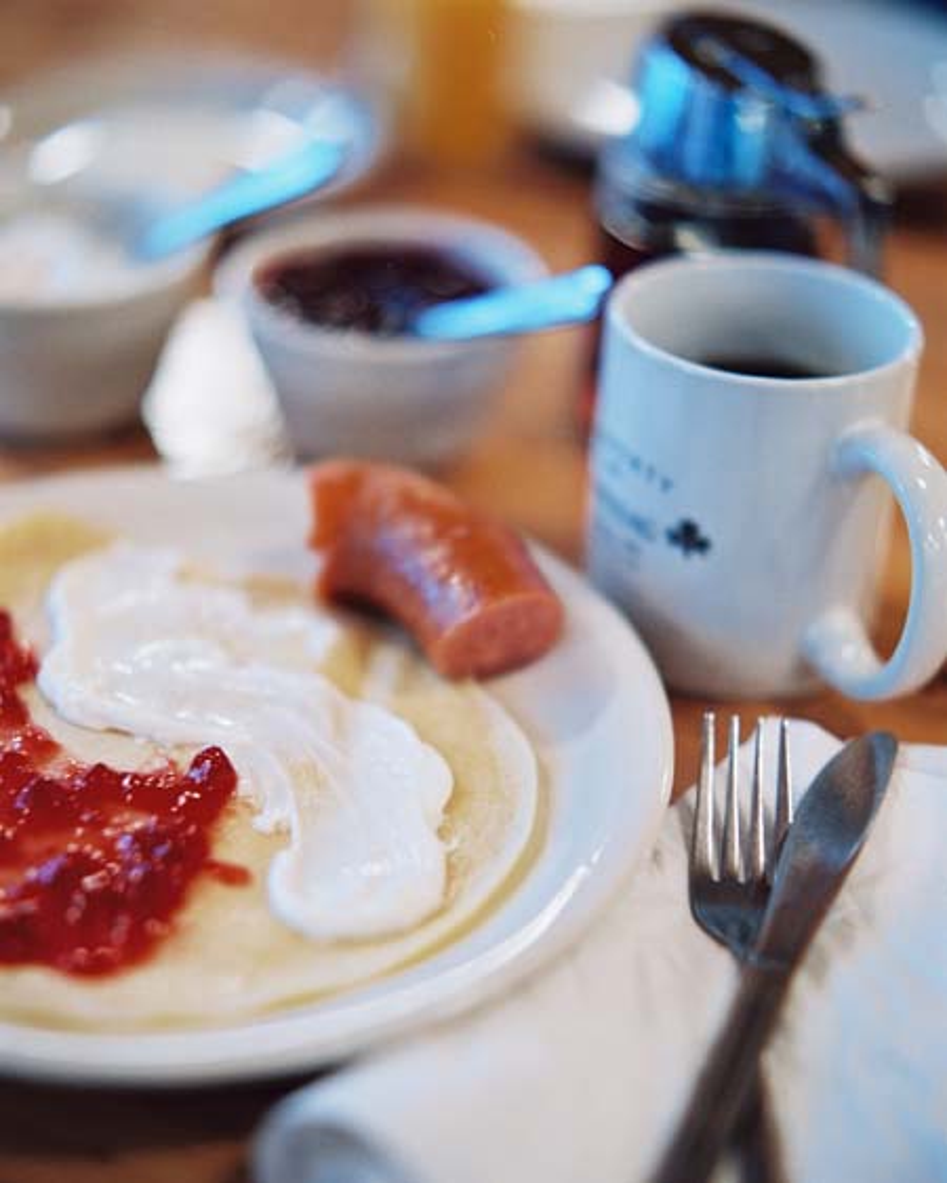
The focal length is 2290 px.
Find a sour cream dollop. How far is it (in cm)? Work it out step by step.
Location: (262, 729)
Endpoints: (68, 565), (442, 897)
Span in the image = √((442 - 68)² + (897 - 565)²) = 500 px
True span ≈ 12.5 cm
Distance = focal length · true span / span in the image = 2290 · 12.5 / 500 = 57.2 cm
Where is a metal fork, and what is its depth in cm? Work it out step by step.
Location: (737, 843)
Endpoints: (735, 956), (737, 716)
Span in the image = √((737 - 735)² + (956 - 716)²) = 240 px
True span ≈ 5.5 cm
Distance = focal length · true span / span in the image = 2290 · 5.5 / 240 = 52.5 cm
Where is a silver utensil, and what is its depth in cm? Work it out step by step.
Location: (779, 944)
Endpoints: (678, 1179), (872, 733)
Span in the image = √((872 - 678)² + (1179 - 733)²) = 486 px
True span ≈ 10.8 cm
Distance = focal length · true span / span in the image = 2290 · 10.8 / 486 = 50.9 cm
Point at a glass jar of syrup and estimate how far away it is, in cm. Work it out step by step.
Location: (731, 156)
Endpoints: (600, 232), (836, 97)
Span in the image = √((836 - 600)² + (232 - 97)²) = 272 px
True span ≈ 7.9 cm
Distance = focal length · true span / span in the image = 2290 · 7.9 / 272 = 66.5 cm
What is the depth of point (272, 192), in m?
0.755
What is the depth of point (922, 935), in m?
0.512
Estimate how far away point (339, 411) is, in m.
0.695
